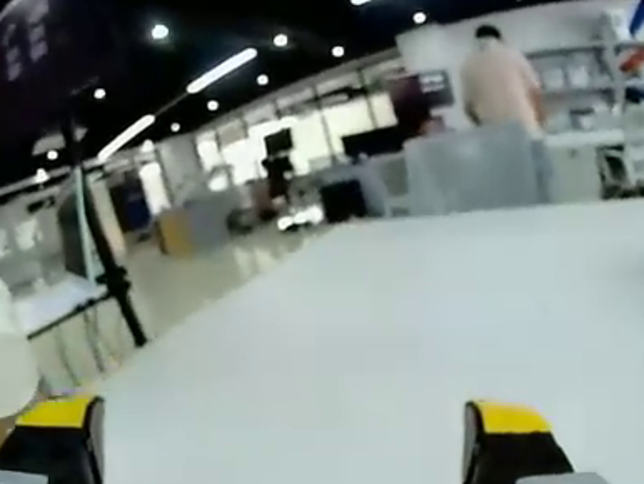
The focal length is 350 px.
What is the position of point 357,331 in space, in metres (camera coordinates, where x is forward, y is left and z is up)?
(0.552, -0.059, -0.142)

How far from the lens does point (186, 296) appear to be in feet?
11.73

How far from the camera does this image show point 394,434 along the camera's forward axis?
1.054 ft

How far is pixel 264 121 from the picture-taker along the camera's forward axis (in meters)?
5.57

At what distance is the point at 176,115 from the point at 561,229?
5701 millimetres

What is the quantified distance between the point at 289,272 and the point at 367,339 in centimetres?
44.3

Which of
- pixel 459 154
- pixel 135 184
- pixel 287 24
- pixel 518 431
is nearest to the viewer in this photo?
pixel 518 431

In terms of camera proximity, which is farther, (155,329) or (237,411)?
(155,329)

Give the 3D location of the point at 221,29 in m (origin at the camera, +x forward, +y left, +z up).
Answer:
(3.479, 1.104, 2.503)

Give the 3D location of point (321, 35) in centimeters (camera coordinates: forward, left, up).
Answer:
(432.2, -6.1, 284.9)

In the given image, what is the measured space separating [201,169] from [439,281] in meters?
5.48

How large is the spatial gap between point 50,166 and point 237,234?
3472 millimetres

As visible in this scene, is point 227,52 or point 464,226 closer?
point 464,226

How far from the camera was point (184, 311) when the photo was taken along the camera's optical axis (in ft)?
10.40

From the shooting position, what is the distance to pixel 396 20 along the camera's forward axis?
429.1 cm

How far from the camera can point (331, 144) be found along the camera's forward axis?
570.2cm

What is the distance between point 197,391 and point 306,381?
0.17 m

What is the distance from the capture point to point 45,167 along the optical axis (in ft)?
14.62

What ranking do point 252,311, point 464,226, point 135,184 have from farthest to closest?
point 135,184 → point 464,226 → point 252,311

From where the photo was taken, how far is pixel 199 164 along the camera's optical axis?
548.8 centimetres

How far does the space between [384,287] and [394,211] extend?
169.1cm

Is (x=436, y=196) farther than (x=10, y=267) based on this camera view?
No

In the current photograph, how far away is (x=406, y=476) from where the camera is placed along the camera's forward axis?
0.26 meters
